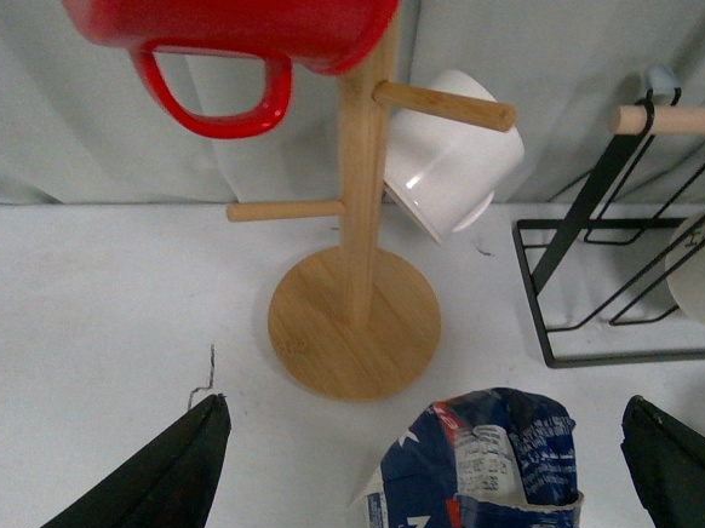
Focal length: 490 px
**left or right of the jaws: the cup at (326, 35)
Tell me briefly.**
Left for the cup at (326, 35).

**how far forward along the approach axis is the cup at (326, 35) relative to the finger tips
Tell me briefly.**
Roughly 2.5 in.

**which way in the cam pic up or down so the jaws face the cup at (326, 35)
Tell me briefly.**
Up, as the camera sees it.

